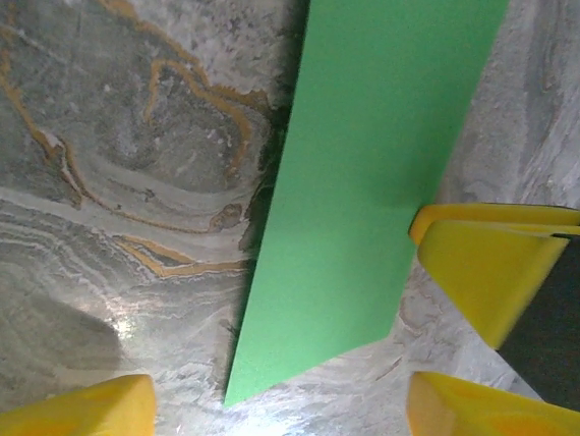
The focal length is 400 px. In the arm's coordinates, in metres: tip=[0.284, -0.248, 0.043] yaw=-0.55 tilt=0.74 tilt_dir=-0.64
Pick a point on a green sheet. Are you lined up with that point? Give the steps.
Green sheet: at (392, 66)
Spot straight below the gripper: (208, 332)
Gap right in the image ≈ 0.069 m
Gap up in the image ≈ 0.065 m
Image right, in the arm's axes = (cos(yaw), sin(yaw)) = (cos(-0.55), sin(-0.55)) = (0.853, -0.523)
Image up, in the arm's axes = (-sin(yaw), cos(yaw)) = (0.523, 0.853)
Move = gap right × image right + gap up × image up = 0.069 × (0.853, -0.523) + 0.065 × (0.523, 0.853) = (0.093, 0.019) m
Goal = tip + move = (0.284, -0.248) + (0.093, 0.019) = (0.377, -0.229) m
Distance to move = √(0.093² + 0.019²) = 0.095 m
Lined up (within 0.02 m)? 0.095 ≥ 0.02, so no
